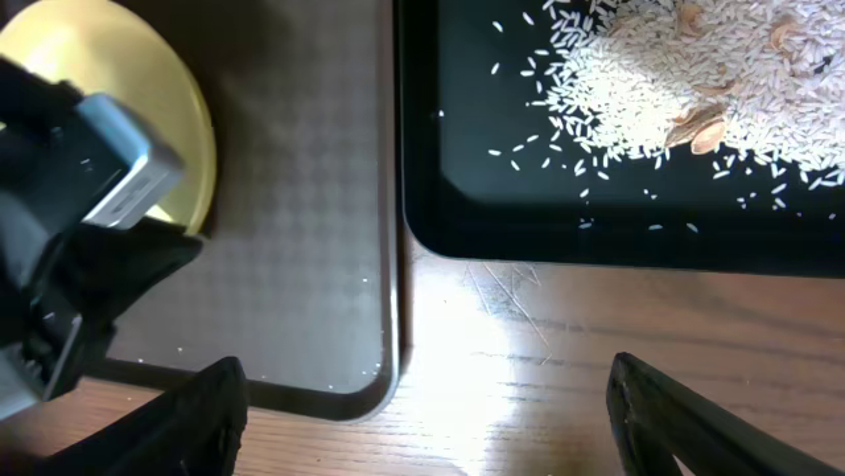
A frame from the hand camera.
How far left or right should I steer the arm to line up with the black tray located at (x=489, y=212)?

0.039 metres to the right

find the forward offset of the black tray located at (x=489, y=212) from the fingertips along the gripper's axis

0.153 metres

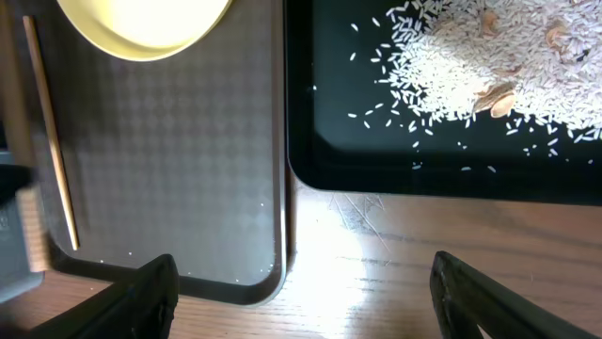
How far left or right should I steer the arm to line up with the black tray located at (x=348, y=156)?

0.039 metres to the right

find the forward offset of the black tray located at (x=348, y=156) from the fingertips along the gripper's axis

0.153 metres

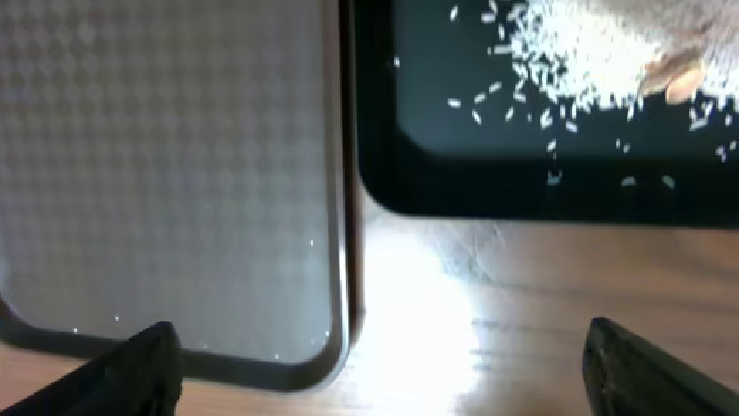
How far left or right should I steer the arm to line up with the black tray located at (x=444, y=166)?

0.036 metres to the right

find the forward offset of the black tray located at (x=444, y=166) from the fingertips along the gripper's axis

0.153 metres

